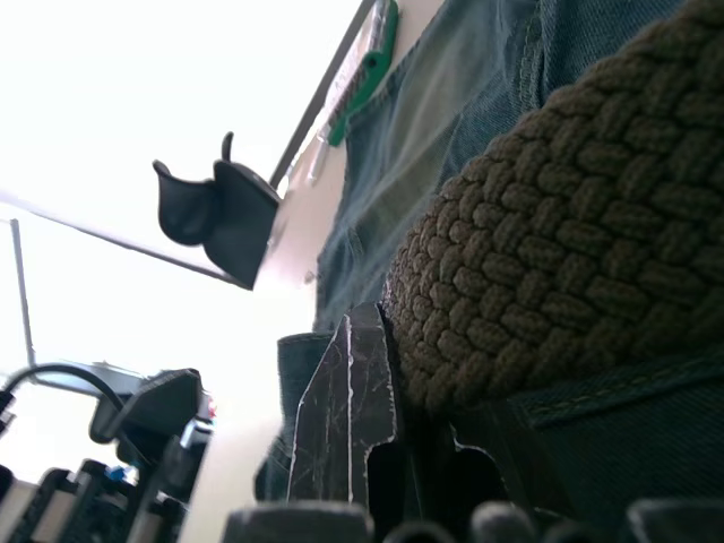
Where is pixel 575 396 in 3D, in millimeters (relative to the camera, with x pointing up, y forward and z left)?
(-31, 107, -51)

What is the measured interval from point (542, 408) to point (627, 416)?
0.019 meters

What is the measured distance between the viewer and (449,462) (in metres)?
0.060

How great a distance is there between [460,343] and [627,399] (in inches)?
2.33

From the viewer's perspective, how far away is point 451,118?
257 millimetres

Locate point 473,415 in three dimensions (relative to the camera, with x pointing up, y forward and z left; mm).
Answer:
(-20, 62, -15)

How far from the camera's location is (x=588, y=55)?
0.498 ft

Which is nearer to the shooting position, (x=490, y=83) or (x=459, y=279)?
(x=459, y=279)

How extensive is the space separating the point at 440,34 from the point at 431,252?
12.31 inches

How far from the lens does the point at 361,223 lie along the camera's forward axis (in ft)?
1.052

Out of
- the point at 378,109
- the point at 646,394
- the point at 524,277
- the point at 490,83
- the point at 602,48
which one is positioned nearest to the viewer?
the point at 524,277

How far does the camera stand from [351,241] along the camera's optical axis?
327 mm

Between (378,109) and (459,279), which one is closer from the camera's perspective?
(459,279)

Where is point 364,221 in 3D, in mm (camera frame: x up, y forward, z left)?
(35, 319, -1)

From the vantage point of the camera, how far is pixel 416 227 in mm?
76

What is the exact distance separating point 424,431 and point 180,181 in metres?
1.011

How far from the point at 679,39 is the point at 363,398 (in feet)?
0.209

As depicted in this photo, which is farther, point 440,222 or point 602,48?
point 602,48

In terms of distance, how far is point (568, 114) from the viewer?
0.061 meters

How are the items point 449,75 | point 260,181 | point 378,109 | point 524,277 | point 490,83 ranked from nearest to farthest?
point 524,277 < point 490,83 < point 449,75 < point 378,109 < point 260,181

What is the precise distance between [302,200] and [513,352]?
661mm

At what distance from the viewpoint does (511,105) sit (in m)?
0.191

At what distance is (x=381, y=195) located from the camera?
0.315 m
